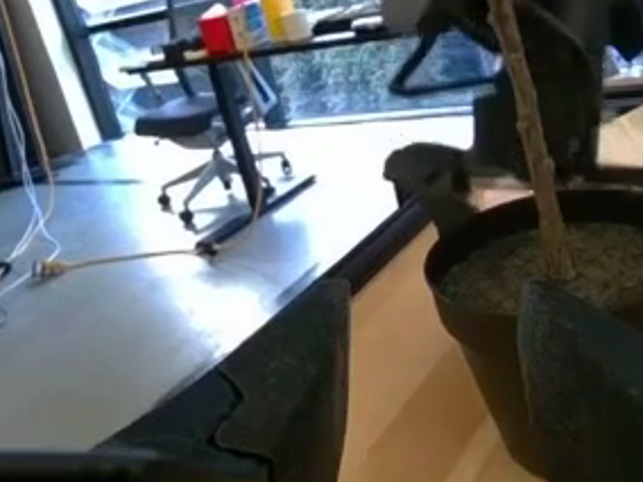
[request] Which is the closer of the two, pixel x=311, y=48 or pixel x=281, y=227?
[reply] Pixel x=311, y=48.
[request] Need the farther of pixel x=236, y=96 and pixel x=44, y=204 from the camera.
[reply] Pixel x=44, y=204.
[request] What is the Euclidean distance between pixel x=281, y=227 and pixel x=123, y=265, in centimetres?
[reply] 67 cm.
